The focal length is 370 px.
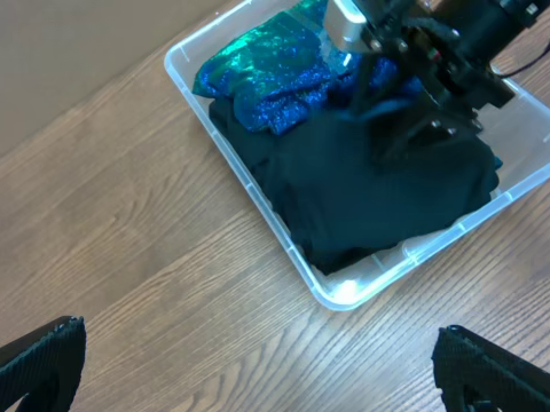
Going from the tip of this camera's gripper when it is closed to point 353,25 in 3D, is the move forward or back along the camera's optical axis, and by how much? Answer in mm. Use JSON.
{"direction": "forward", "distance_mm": 138}

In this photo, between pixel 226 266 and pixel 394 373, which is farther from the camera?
pixel 226 266

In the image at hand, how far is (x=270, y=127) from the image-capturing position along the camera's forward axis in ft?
1.32

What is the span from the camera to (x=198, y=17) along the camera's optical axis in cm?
67.8

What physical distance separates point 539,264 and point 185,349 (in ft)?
1.41

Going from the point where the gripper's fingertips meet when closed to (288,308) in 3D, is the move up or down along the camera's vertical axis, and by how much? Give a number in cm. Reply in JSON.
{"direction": "down", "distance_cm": 9.2}

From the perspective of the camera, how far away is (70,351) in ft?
0.28

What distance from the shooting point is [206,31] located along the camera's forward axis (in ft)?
1.54

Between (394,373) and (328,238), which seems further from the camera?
(394,373)

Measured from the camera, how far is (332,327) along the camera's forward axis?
0.44 metres

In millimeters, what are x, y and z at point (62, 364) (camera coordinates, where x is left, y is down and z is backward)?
(49, 37, -83)

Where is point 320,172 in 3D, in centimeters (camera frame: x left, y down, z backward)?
(-4.3, -3.2, -36.0)

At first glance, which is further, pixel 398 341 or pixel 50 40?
pixel 50 40

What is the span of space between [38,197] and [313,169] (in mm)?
489

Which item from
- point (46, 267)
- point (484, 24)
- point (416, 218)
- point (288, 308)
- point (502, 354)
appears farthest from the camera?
point (46, 267)

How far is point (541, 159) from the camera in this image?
14.29 inches

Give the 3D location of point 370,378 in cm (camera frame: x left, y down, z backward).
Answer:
(-10.6, 19.3, -41.6)

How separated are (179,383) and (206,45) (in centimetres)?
43.1

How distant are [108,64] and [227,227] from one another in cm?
38.0

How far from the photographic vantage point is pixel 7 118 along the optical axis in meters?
0.60

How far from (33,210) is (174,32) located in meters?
0.39

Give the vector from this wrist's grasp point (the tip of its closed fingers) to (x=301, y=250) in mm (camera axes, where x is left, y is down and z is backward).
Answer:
(-29, 8, -261)

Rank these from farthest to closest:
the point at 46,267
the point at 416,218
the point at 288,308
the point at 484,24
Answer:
the point at 46,267
the point at 288,308
the point at 416,218
the point at 484,24

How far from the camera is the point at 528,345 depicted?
1.318 feet

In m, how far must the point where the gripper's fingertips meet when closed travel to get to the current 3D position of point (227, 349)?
0.39

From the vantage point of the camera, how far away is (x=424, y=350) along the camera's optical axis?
0.42 m

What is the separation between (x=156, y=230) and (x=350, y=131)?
313mm
